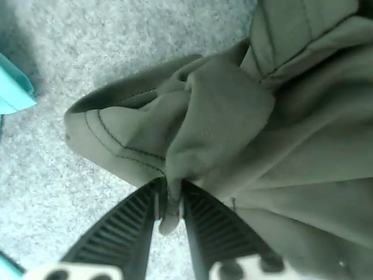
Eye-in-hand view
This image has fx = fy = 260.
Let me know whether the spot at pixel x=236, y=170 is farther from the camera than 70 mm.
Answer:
yes
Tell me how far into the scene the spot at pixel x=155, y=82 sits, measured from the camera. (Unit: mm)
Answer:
about 127 mm
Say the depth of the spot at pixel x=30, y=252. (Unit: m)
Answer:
about 0.181 m
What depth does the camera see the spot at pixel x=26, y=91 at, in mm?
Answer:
about 114 mm
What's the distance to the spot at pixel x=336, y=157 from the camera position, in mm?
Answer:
about 136 mm
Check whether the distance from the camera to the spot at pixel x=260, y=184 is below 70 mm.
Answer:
no
